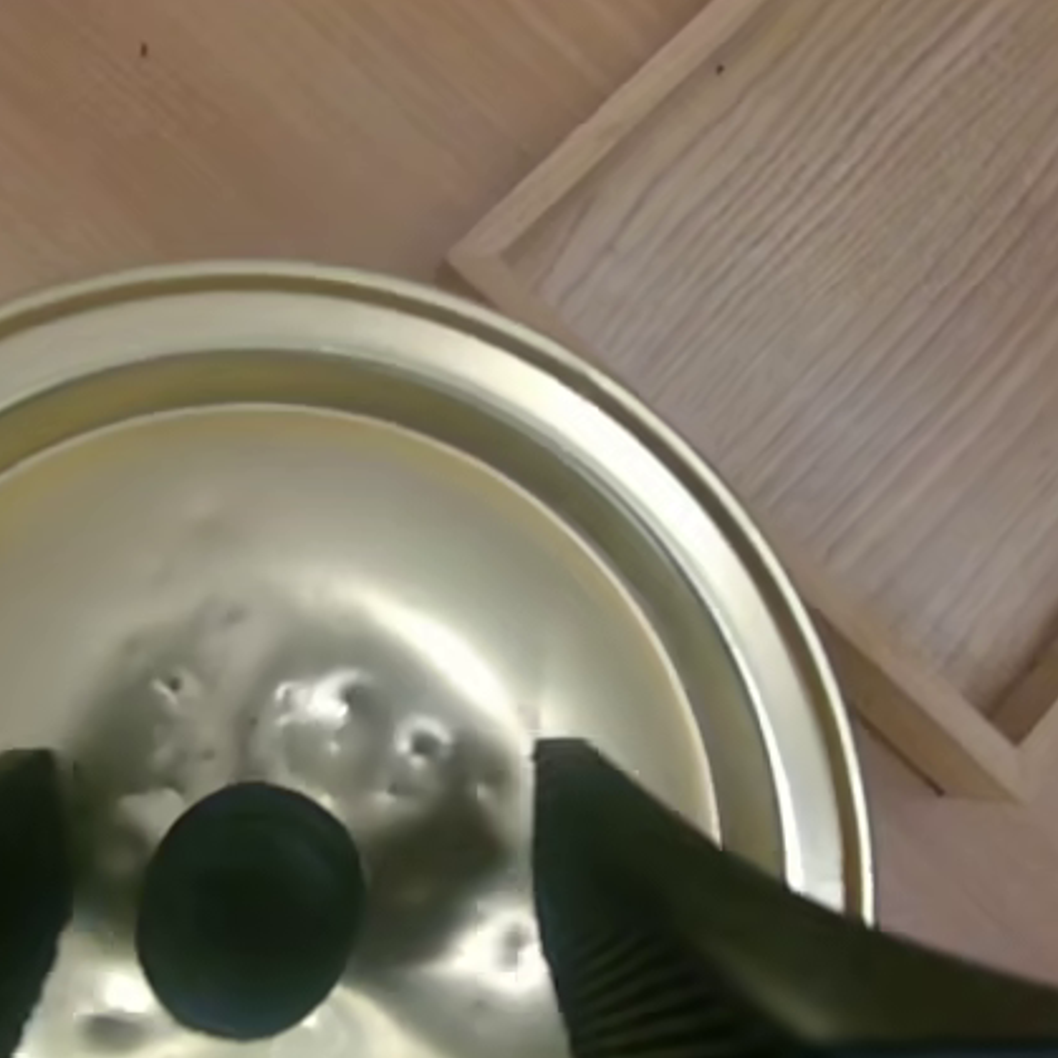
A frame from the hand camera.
Measure the lid seen at (344, 541) to the knob seen at (248, 902), straight line. Give it in m.
Answer:
approx. 0.052 metres
the knob how wide
Give it in m.
Answer:
approx. 0.025 metres
What is the distance between the camera and the knob (m)?
Answer:
approx. 0.109 metres
What's the camera's distance to the lid (m)?
Answer:
approx. 0.140 metres
